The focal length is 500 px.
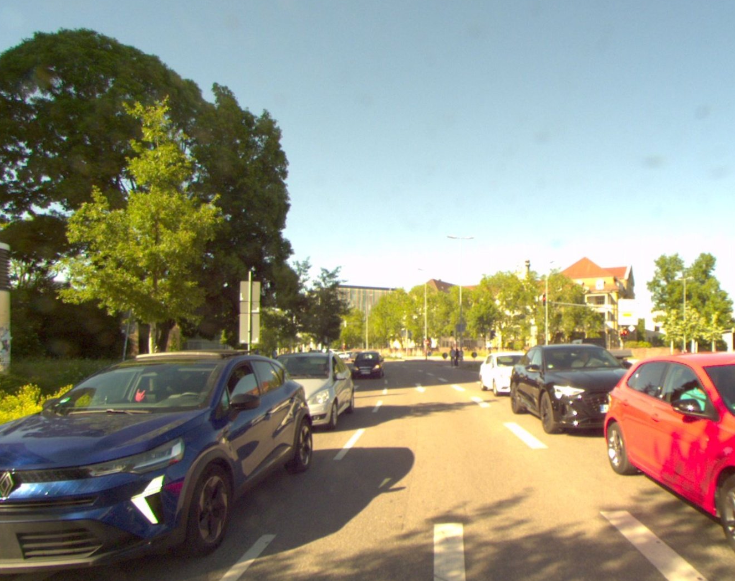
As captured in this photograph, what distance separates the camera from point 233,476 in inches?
180

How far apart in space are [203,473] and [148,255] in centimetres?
781

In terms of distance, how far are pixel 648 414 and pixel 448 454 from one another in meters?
3.68

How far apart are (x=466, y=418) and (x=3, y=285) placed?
42.0ft

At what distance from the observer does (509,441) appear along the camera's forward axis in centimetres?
849

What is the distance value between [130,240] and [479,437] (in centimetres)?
773

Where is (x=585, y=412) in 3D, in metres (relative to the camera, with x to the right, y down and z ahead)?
(3.49, 1.94, 7.44)

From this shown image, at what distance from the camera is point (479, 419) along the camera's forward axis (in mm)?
11373

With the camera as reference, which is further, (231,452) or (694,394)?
(231,452)

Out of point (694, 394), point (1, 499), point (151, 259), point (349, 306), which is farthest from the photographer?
point (349, 306)

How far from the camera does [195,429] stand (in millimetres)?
4269

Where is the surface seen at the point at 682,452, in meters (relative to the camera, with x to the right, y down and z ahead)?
(2.63, 1.34, 3.73)

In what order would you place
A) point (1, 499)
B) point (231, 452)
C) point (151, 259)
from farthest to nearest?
point (151, 259) > point (231, 452) > point (1, 499)

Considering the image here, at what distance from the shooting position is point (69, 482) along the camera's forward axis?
11.2 feet

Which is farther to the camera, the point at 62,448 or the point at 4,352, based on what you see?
the point at 4,352

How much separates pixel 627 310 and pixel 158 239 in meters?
43.7

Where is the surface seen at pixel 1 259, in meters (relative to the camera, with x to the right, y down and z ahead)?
(-9.32, -0.64, 15.10)

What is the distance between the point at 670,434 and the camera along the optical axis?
4003 millimetres

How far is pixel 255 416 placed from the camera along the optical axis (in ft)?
17.7

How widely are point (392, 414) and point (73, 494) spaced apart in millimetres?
10255

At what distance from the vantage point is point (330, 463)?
301 inches

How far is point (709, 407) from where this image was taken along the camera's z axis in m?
4.29

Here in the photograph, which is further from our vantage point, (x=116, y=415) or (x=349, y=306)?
(x=349, y=306)
